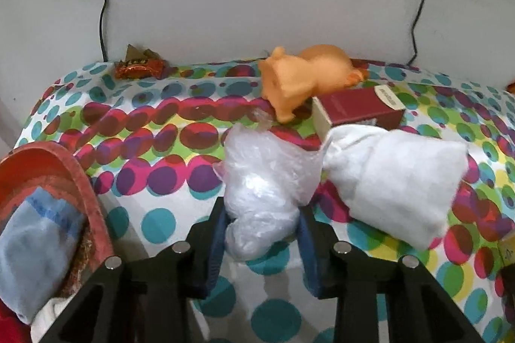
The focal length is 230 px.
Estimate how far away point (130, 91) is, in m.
0.22
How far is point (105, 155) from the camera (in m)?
0.17
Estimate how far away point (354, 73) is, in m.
0.16
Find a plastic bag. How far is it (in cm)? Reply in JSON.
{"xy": [268, 174], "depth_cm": 9.7}
